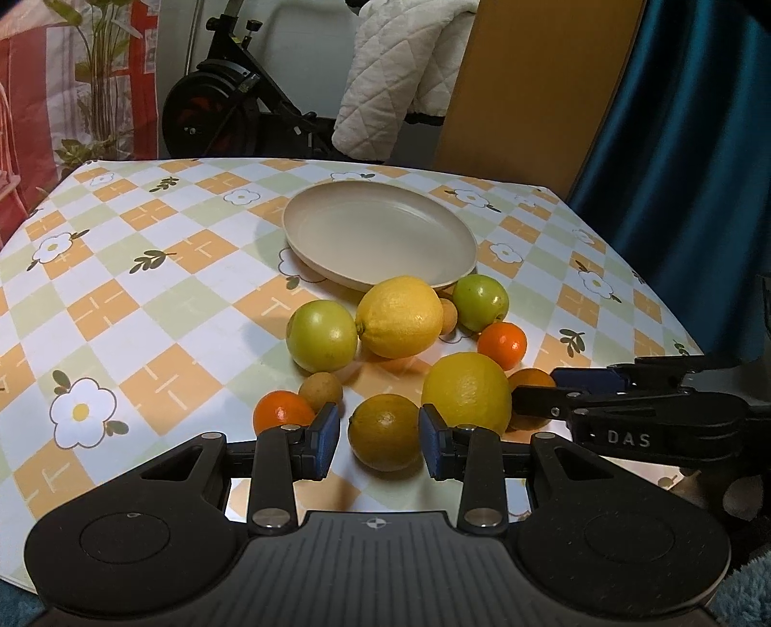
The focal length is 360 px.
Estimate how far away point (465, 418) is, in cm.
19.5
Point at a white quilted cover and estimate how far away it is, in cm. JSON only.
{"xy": [399, 72], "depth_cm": 69.6}
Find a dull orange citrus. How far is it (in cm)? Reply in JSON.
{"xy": [384, 431], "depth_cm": 18.4}
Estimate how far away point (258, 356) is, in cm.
24.5
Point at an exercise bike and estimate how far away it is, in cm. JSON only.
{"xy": [226, 106], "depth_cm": 99.8}
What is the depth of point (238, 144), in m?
1.12
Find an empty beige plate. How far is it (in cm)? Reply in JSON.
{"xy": [376, 231], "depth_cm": 37.7}
